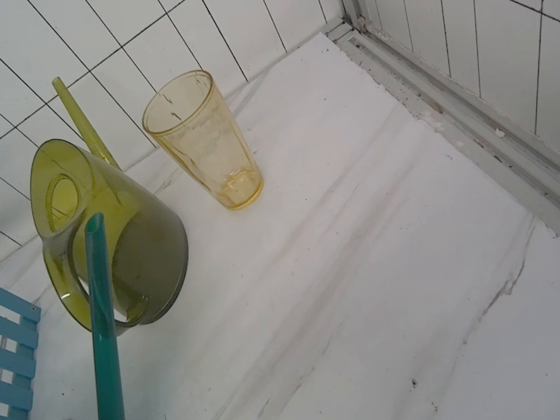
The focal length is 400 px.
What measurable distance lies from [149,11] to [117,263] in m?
0.342

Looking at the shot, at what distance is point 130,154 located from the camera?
0.661 metres

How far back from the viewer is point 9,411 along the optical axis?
1.424 ft

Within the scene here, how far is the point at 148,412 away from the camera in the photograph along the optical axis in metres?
0.379

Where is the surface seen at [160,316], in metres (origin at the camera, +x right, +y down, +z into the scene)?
(-0.131, 0.110, 0.438)

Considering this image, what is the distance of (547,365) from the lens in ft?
0.878

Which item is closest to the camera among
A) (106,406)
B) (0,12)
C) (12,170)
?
(106,406)

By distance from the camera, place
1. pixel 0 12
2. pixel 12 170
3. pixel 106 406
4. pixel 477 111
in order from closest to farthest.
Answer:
1. pixel 106 406
2. pixel 477 111
3. pixel 0 12
4. pixel 12 170

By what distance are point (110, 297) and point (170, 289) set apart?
162 mm

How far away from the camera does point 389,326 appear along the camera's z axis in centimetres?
32.7

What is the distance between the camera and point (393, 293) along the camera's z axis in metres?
0.341

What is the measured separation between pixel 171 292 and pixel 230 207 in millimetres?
111

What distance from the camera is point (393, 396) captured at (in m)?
0.297

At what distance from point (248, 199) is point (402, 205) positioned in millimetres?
177

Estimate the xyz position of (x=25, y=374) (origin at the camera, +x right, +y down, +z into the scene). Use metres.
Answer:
(-0.301, 0.182, 0.470)

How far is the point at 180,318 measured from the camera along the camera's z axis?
1.400 feet

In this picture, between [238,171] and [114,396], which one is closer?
[114,396]

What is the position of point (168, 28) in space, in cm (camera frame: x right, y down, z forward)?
(-15.8, -23.9, 57.1)

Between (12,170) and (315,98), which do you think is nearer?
(315,98)

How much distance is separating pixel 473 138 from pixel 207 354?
0.344 metres

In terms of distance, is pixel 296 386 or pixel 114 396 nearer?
pixel 114 396

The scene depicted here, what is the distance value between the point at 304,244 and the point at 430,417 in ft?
0.609

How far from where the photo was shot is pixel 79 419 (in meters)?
0.412
